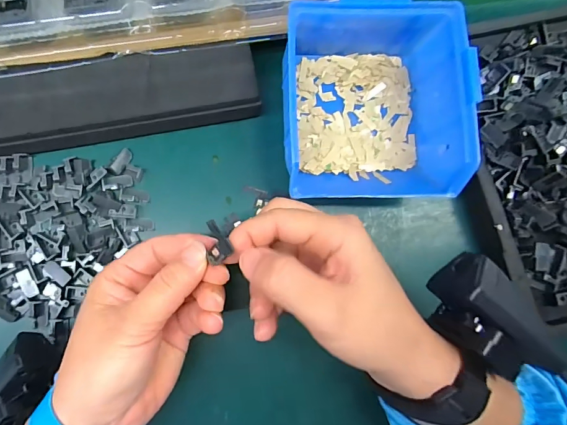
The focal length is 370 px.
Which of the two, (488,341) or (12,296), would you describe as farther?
(12,296)

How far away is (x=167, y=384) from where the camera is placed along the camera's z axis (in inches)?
8.31

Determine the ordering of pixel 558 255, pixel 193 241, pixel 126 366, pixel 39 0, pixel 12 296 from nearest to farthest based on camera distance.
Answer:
pixel 126 366 → pixel 193 241 → pixel 39 0 → pixel 12 296 → pixel 558 255

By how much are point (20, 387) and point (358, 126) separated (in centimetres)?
29.3

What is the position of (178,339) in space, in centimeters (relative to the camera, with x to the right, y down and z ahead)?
(-6.5, 7.5, 21.8)

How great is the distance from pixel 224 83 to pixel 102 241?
151mm

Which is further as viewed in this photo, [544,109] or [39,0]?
[544,109]

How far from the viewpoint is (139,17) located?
0.787 ft

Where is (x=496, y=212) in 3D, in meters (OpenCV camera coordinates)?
(0.155, -0.001, 0.301)

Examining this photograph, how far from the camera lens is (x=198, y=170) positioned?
0.957ft

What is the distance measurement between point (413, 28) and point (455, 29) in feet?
0.10

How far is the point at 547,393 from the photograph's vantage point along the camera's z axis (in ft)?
0.78

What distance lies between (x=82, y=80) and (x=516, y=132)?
1.088 ft

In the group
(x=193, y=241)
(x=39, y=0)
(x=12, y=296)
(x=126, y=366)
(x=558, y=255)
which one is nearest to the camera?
(x=126, y=366)

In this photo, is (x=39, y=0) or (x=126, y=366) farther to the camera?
(x=39, y=0)

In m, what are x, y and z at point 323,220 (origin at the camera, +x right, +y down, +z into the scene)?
(0.019, 0.003, 0.198)

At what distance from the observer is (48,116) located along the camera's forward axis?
0.796 feet

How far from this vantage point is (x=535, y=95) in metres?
0.31

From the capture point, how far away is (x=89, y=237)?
0.26 meters

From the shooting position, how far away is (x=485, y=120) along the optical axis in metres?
0.30

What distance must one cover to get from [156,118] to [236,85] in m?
0.06

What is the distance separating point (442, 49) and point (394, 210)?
0.12 m

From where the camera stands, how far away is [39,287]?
0.25 meters
